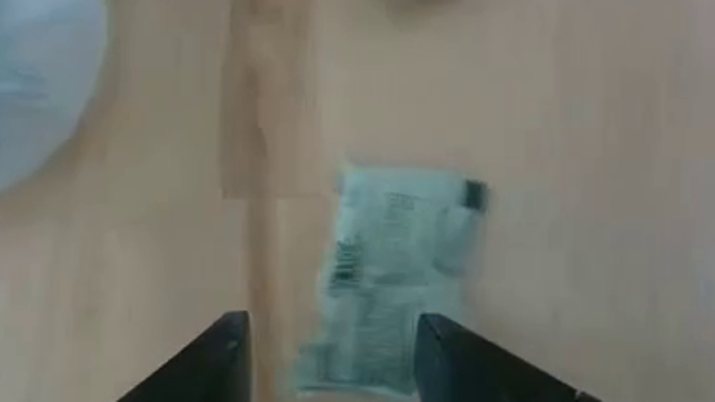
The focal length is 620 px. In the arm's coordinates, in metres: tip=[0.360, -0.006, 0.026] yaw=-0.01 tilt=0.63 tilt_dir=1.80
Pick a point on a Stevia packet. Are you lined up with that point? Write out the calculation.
Stevia packet: pixel (386, 281)
Where the gripper would land, going straight down: (339, 342)
Offset right in the picture ≈ 0.009 m
Offset up in the picture ≈ 0.012 m
Picture right, in the arm's axes = (cos(yaw), sin(yaw)) = (cos(-0.01), sin(-0.01)) = (1.000, -0.010)
Picture up, in the arm's axes = (-sin(yaw), cos(yaw)) = (0.010, 1.000)
Move = offset right × picture right + offset up × picture up = 0.009 × (1.000, -0.010) + 0.012 × (0.010, 1.000) = (0.009, 0.012) m
New position = tip + move = (0.360, -0.006) + (0.009, 0.012) = (0.369, 0.006) m
Length of the move = √(0.009² + 0.012²) = 0.015 m
Lined up (within 0.02 m)? 0.015 < 0.02, so yes
